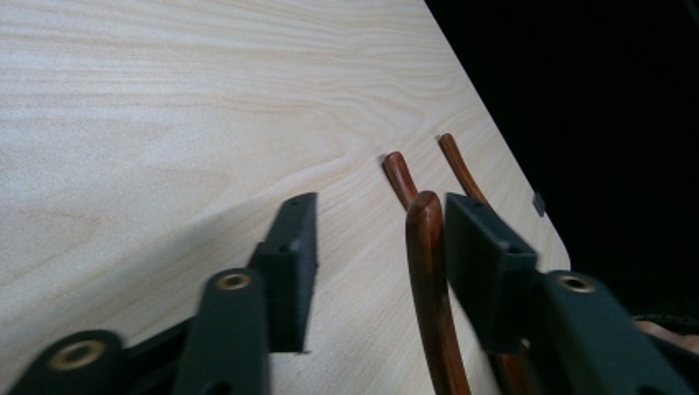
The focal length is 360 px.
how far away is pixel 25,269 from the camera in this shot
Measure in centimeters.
roughly 7.5 centimeters
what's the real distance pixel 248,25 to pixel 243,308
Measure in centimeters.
roughly 15.0 centimeters
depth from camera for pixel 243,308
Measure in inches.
roughly 2.3 inches
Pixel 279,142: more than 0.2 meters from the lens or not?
no
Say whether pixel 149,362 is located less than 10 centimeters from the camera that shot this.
yes
